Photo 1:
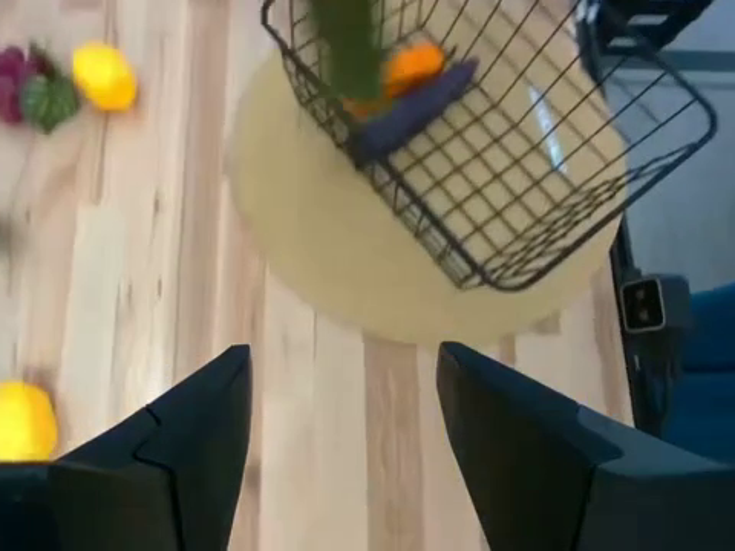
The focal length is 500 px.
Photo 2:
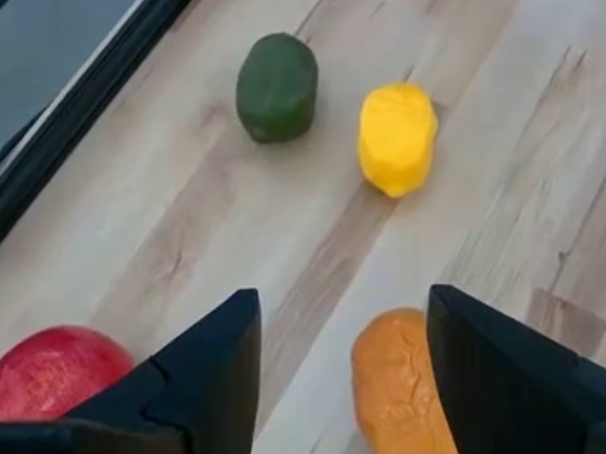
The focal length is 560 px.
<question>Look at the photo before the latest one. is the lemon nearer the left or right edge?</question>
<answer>Left</answer>
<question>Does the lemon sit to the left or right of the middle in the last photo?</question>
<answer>Right</answer>
